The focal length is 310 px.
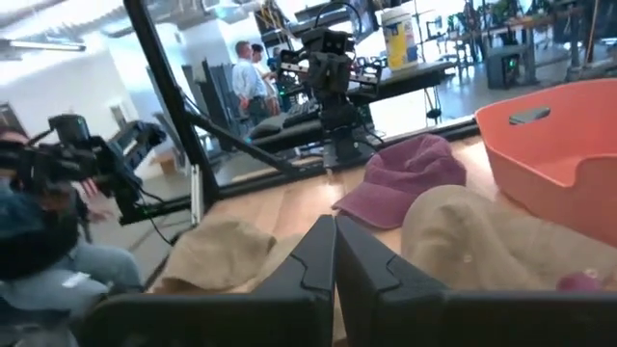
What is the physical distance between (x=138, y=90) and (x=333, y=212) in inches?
179.26

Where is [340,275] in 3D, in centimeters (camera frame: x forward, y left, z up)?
(9.1, -1.0, -2.9)

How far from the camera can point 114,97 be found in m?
4.166

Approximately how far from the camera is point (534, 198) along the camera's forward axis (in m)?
0.366

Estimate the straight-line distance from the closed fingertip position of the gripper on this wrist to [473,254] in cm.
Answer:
26.0

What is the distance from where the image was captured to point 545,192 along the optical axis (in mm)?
335

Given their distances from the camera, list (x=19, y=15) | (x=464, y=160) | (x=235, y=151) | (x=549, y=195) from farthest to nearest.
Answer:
(x=19, y=15) → (x=235, y=151) → (x=464, y=160) → (x=549, y=195)

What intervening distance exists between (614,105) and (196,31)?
456.9 centimetres

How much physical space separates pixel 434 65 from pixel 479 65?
3.953 meters

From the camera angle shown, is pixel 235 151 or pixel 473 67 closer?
pixel 235 151

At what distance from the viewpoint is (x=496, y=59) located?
12.982ft

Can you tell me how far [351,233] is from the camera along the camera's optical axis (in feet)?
0.289

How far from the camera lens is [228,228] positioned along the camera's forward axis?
51.2 centimetres

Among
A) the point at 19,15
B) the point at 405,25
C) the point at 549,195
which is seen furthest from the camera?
the point at 19,15

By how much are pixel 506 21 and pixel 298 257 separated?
5.080m

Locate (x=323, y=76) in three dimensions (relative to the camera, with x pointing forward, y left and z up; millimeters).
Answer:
(541, -30, 171)

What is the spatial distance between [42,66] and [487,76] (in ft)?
18.491

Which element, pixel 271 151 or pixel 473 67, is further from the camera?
pixel 473 67

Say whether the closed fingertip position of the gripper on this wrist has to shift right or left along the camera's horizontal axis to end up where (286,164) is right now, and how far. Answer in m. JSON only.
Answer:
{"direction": "left", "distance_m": 0.059}

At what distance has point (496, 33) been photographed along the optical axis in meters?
4.069

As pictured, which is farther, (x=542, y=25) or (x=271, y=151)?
(x=542, y=25)

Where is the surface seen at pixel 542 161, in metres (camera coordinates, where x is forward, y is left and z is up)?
(0.490, -0.373, 0.022)

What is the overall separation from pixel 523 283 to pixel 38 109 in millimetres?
5003

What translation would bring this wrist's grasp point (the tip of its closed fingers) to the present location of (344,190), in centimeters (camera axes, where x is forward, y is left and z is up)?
(53.7, -6.8, -1.2)

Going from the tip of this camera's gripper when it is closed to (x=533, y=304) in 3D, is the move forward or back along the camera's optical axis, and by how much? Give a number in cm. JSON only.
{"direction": "back", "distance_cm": 7.4}

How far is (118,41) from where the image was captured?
407.0 centimetres

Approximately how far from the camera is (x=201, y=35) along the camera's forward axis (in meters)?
4.177
